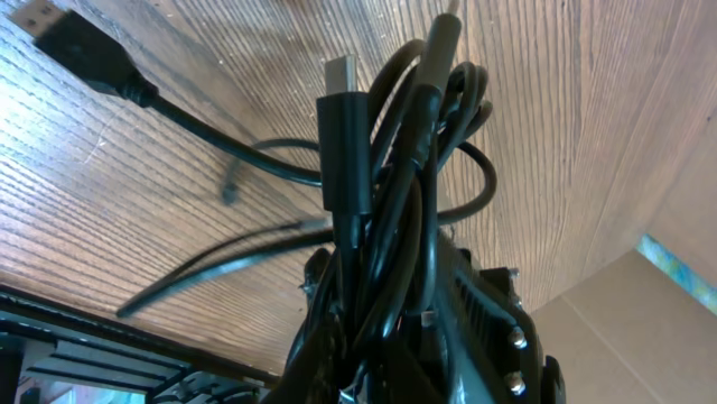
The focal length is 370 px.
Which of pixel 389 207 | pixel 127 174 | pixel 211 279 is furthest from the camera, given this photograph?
pixel 211 279

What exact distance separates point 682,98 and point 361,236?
572mm

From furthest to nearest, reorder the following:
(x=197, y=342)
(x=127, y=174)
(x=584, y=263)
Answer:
1. (x=584, y=263)
2. (x=197, y=342)
3. (x=127, y=174)

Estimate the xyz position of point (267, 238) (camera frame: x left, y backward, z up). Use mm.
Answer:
(81, -317, -31)

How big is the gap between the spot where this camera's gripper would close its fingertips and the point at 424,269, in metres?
0.024

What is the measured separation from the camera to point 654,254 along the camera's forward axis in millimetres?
843

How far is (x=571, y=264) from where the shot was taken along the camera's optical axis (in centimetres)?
74.6

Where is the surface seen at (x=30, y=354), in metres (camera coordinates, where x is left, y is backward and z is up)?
(0.235, -0.258, -0.108)

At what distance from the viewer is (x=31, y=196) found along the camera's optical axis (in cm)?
21.1

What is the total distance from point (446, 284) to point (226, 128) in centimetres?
17.8

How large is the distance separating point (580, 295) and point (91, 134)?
0.994 meters

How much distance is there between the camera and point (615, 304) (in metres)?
0.842

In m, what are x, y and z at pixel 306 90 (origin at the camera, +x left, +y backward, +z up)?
(0.035, -0.237, 0.073)

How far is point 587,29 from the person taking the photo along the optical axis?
0.306 metres

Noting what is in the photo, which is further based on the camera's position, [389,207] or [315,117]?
[315,117]

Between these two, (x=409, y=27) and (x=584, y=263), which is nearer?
(x=409, y=27)

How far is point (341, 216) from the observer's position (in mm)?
88

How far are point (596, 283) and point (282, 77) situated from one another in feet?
3.088

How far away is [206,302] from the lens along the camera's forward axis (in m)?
0.341

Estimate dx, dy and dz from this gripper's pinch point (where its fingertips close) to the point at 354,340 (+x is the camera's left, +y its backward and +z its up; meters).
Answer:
(0.000, 0.011, 0.002)

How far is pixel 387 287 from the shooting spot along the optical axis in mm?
88

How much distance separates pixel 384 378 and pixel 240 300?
330 millimetres

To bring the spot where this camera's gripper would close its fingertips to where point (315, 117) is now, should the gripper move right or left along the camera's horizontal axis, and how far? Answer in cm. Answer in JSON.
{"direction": "left", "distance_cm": 3.0}

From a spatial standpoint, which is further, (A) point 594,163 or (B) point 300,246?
(A) point 594,163

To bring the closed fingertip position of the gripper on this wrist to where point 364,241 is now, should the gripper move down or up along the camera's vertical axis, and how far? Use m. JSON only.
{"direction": "up", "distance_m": 0.024}

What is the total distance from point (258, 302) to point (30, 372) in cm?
17.8

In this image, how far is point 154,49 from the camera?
0.612ft
